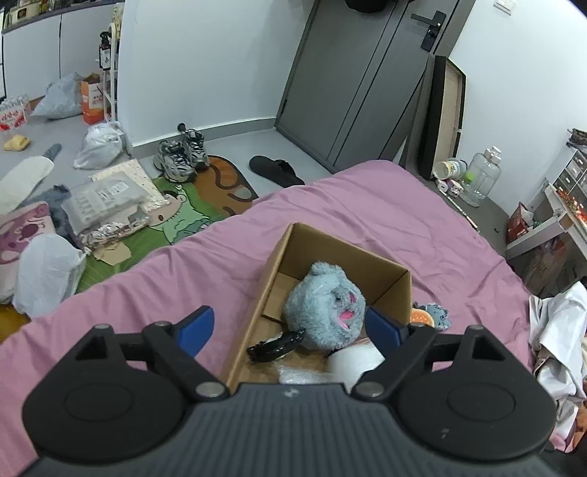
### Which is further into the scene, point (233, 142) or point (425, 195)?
Point (233, 142).

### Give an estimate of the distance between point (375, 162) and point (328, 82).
87.0 cm.

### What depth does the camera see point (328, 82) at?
124.8 cm.

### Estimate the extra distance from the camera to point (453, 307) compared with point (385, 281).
8.3 cm.

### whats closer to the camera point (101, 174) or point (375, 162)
Point (375, 162).

